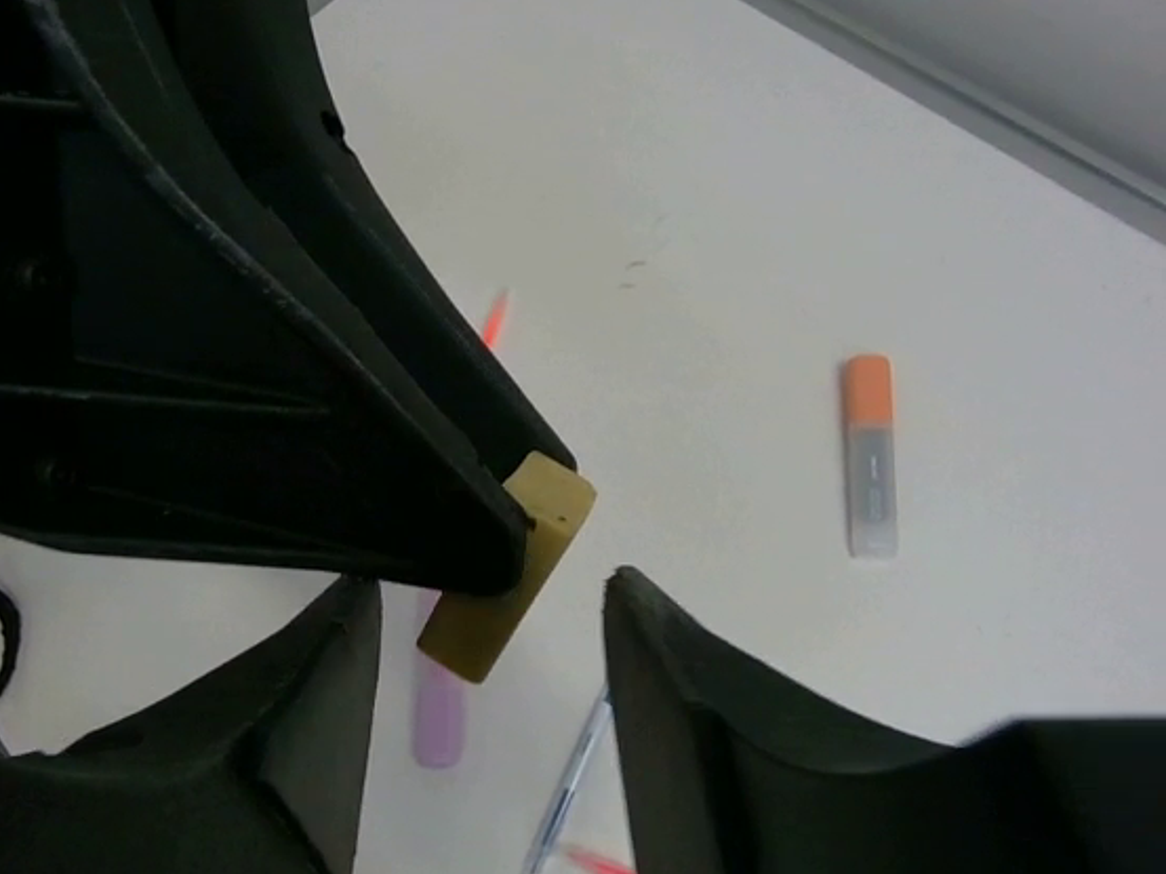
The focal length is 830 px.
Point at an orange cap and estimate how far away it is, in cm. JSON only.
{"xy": [868, 390], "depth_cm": 47.0}
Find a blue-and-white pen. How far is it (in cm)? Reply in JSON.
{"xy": [546, 841], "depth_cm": 42.5}
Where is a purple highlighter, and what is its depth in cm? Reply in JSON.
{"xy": [438, 706], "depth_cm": 45.0}
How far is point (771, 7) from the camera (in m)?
0.598
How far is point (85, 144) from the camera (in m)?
0.112
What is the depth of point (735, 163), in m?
0.553
